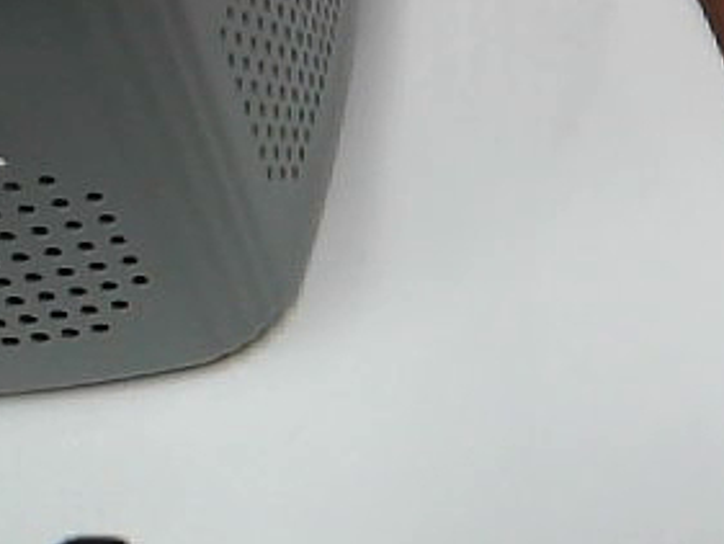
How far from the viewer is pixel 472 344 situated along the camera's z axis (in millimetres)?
465

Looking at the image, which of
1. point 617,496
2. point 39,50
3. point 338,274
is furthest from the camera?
point 338,274

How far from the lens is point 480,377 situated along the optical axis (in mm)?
454

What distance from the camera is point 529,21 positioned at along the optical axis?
581mm

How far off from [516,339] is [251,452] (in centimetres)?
10.3

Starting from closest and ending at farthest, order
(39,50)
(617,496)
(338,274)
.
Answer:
(39,50), (617,496), (338,274)

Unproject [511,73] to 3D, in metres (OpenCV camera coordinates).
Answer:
(0.066, -0.088, 0.559)

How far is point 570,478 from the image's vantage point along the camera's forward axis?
41.9 centimetres

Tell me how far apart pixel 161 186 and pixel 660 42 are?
25.7 centimetres

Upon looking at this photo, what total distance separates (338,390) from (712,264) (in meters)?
0.147

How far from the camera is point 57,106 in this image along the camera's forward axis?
14.60 inches

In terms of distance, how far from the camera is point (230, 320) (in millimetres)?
463

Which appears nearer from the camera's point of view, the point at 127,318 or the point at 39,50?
the point at 39,50

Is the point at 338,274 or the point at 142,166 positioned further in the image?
the point at 338,274

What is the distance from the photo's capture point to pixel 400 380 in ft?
1.513

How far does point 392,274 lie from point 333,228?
3.8cm

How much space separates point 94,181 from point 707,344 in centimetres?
21.5

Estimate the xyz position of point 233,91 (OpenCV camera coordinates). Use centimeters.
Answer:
(-4.1, -5.8, 41.7)

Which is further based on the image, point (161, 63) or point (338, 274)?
point (338, 274)

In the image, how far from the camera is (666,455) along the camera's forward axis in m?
0.417

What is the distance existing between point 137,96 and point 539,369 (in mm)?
170

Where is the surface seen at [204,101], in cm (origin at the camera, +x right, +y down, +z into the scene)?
(-4.7, -5.2, 39.8)

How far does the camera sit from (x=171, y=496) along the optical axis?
0.448 metres
